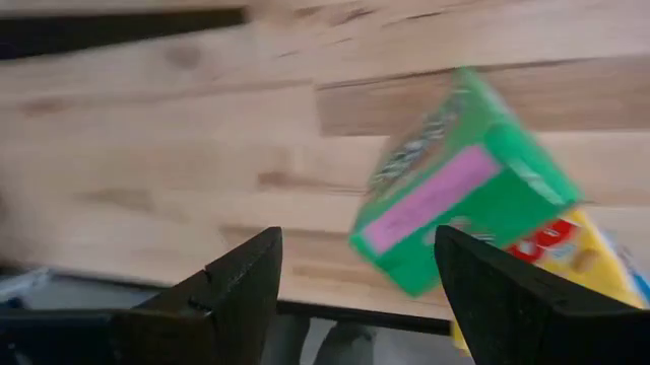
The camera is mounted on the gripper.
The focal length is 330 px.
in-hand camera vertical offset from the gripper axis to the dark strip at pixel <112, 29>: up 79 millimetres
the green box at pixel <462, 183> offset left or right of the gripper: right 33 millimetres
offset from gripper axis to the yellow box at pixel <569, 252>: right 96 millimetres, down 25 millimetres
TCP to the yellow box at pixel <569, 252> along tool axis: 30 millimetres
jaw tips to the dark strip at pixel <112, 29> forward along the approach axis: 185 millimetres
